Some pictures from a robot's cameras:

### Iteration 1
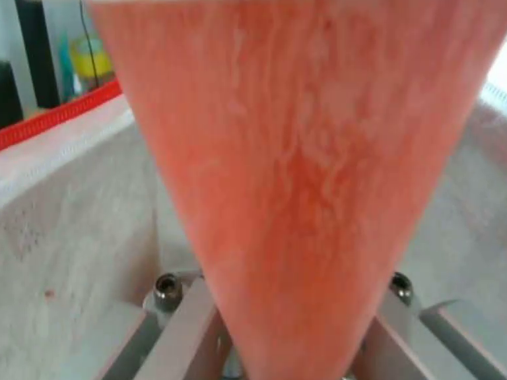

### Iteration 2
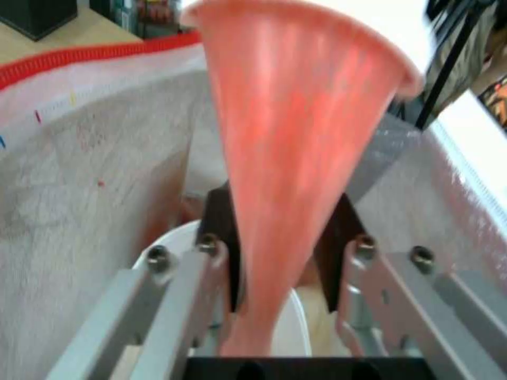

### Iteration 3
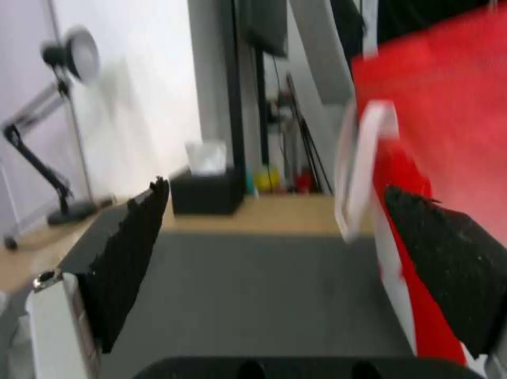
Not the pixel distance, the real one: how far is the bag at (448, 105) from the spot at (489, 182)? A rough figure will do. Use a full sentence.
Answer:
Measured in 3D, the distance from the bag at (448, 105) to the spot at (489, 182) is 0.05 m.
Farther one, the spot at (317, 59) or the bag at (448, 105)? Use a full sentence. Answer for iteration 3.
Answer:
Checking the spot at (317, 59) against the bag at (448, 105), the farther from the camera turns out to be the spot at (317, 59).
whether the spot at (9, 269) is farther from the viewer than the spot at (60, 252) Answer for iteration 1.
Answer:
No
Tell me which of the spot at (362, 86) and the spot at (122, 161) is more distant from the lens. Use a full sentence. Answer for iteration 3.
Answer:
Ranking the spot at (362, 86) and the spot at (122, 161) by depth, the farther comes out as the spot at (122, 161).
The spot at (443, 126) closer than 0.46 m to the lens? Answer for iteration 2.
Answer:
Yes
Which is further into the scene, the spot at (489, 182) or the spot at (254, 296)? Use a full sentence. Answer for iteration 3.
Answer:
When the spot at (489, 182) and the spot at (254, 296) are compared by camera distance, the farther is the spot at (254, 296).
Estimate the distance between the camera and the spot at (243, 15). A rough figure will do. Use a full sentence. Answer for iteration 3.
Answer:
The scene depth at the spot at (243, 15) is 0.76 m.
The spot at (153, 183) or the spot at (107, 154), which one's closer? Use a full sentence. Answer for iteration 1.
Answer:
Out of the spot at (107, 154) and the spot at (153, 183), closest to the camera is the spot at (107, 154).
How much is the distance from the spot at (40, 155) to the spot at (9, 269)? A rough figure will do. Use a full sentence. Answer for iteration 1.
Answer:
A string stretched from the spot at (40, 155) to the spot at (9, 269) would measure 0.05 m.
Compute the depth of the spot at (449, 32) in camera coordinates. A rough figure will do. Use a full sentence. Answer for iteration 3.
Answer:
The camera is separated from the spot at (449, 32) by 0.17 m.
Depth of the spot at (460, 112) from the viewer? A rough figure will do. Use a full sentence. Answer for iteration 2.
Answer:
The spot at (460, 112) lies at roughly 0.21 m from the camera.
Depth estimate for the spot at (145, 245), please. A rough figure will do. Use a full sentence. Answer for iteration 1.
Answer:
Measured from the camera, the spot at (145, 245) is 0.27 m away.
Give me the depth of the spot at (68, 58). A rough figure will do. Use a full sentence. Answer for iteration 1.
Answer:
The spot at (68, 58) lies at roughly 0.85 m from the camera.
